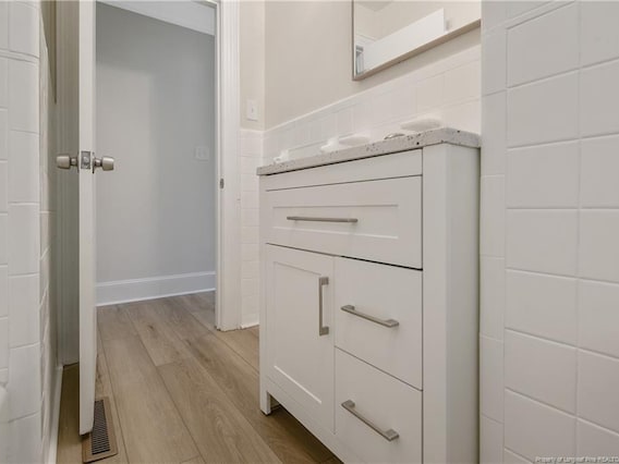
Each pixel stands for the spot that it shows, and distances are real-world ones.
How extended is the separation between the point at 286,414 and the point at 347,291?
0.64 meters

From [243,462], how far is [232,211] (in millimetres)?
1386

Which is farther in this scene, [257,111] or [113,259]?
[113,259]

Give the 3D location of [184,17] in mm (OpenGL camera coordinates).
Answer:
(-1033, 1771, -2847)

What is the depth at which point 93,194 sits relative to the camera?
1.09 metres

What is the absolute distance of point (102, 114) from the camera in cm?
263

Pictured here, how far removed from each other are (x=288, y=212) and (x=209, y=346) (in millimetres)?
1116

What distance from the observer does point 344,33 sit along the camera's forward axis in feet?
5.37

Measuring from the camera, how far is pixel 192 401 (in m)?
1.29

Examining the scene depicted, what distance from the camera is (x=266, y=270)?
3.85 ft

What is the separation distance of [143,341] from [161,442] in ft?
3.09

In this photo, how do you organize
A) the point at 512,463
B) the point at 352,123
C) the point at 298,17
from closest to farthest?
the point at 512,463 < the point at 352,123 < the point at 298,17

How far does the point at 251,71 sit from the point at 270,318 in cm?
169

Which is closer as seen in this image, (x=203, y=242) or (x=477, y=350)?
(x=477, y=350)

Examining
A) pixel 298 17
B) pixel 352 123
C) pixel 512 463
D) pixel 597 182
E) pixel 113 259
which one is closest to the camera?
pixel 597 182

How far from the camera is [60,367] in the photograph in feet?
5.07

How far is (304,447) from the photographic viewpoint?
104cm

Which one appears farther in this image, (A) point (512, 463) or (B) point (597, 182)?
(A) point (512, 463)

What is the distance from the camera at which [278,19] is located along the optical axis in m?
2.09

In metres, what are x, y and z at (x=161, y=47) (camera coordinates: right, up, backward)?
(-1.24, 1.55, -2.88)

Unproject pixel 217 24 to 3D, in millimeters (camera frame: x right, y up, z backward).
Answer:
(-559, 1259, -2091)

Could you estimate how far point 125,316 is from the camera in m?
2.34

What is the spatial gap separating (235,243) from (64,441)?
48.3 inches
